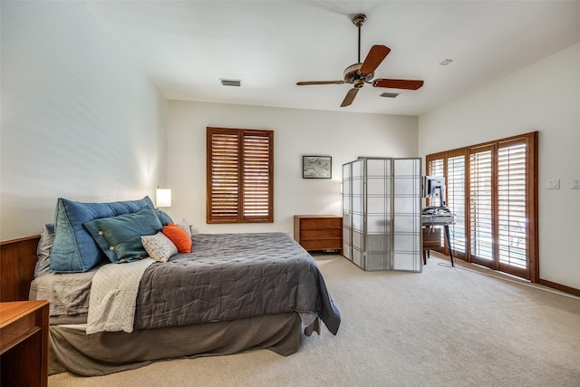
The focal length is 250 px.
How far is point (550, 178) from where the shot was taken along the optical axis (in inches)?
124

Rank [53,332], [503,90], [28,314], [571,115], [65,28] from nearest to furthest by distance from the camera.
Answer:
[28,314]
[53,332]
[65,28]
[571,115]
[503,90]

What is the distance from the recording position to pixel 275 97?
447 centimetres

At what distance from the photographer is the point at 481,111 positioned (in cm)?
408

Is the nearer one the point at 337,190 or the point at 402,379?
the point at 402,379

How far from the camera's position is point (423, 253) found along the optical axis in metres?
4.35

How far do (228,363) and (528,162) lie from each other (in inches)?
170

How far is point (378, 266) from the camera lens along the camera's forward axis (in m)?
3.91

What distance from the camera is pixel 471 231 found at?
4223 mm

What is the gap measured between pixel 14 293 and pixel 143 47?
2740 millimetres

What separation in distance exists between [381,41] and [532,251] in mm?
3371

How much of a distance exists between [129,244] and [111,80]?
1.91 metres

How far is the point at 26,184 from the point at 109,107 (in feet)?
4.16

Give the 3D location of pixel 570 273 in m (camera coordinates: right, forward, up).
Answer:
(3.33, 2.96, -0.95)

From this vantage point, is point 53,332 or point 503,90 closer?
point 53,332

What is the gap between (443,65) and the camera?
3.38m

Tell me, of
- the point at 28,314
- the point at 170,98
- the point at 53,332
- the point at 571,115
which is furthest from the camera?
the point at 170,98

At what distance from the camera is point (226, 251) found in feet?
7.75

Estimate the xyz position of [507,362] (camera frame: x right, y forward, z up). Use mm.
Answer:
(1557, 1785, -1209)

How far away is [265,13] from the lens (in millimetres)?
2410

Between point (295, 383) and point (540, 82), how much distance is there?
14.9ft

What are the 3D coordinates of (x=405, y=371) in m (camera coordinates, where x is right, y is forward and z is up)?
(0.79, 1.71, -1.22)

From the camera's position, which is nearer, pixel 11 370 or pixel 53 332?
pixel 11 370
